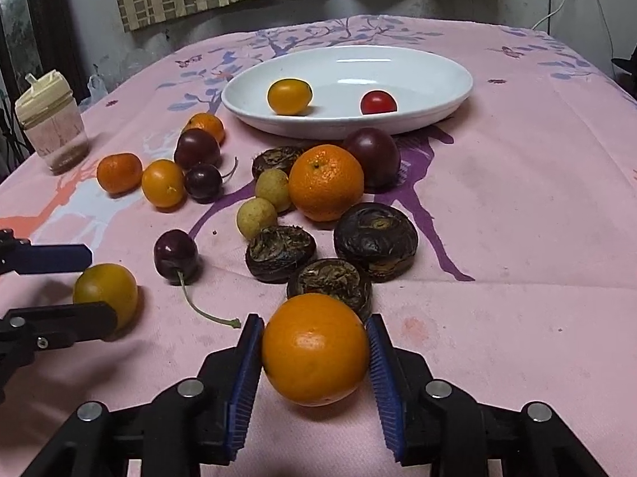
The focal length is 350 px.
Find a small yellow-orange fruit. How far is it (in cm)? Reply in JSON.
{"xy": [290, 97], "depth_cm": 29.4}
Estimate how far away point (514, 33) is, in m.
0.543
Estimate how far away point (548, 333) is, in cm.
12.7
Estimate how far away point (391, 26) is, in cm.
60.3
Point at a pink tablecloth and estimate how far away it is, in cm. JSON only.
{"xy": [538, 203], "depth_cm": 19.2}
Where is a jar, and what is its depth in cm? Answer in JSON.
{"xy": [51, 127], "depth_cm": 30.8}
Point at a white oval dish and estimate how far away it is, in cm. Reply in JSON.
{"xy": [449, 102], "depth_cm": 24.2}
